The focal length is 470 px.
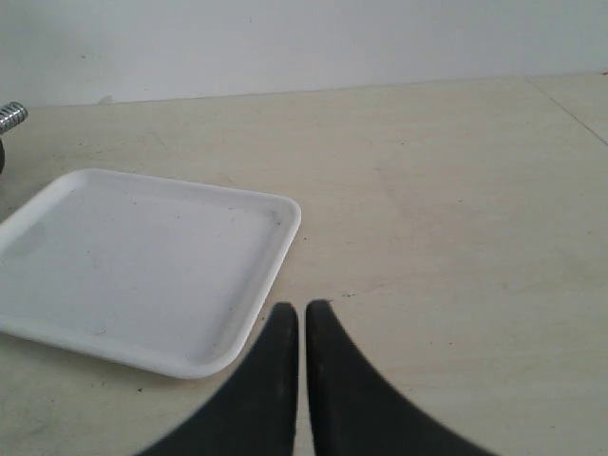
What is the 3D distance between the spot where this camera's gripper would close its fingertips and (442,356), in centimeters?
21.7

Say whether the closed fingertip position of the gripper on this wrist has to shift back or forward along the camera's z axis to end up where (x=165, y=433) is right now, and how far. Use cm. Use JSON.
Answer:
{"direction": "forward", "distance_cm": 15.3}

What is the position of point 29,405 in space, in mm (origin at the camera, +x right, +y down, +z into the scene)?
(-168, 121, 290)

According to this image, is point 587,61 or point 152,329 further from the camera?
point 587,61

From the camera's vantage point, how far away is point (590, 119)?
572mm

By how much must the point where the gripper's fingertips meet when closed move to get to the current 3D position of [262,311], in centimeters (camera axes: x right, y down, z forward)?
(-3.1, 4.2, 22.4)

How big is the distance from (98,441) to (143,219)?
0.210 m

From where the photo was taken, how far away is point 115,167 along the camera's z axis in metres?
0.517

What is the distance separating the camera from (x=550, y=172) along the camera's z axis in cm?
48.0

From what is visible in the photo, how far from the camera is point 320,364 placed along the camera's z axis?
0.278 ft

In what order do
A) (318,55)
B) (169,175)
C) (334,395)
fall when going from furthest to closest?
(318,55) > (169,175) > (334,395)

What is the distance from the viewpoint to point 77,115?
0.634 metres

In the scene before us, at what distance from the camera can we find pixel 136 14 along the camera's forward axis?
591mm

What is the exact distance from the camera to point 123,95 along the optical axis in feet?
2.142

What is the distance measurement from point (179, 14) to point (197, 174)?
0.760 feet

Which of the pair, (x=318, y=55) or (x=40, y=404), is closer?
(x=40, y=404)

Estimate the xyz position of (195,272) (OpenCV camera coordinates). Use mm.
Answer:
(-87, 52, 379)

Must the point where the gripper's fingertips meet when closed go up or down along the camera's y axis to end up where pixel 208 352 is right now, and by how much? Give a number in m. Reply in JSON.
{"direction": "down", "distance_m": 0.064}

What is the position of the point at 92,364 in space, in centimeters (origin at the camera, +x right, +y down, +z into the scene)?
(-13.9, 10.4, 31.3)

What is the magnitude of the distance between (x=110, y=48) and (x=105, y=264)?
35.0 cm

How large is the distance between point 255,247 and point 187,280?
0.207 ft

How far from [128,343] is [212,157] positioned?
25.4cm

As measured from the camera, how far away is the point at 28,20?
1.924ft

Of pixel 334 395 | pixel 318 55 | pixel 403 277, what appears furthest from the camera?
pixel 318 55

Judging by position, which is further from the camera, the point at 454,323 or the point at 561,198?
the point at 561,198

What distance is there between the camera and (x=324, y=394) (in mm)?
75

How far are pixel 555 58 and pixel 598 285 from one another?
0.439 metres
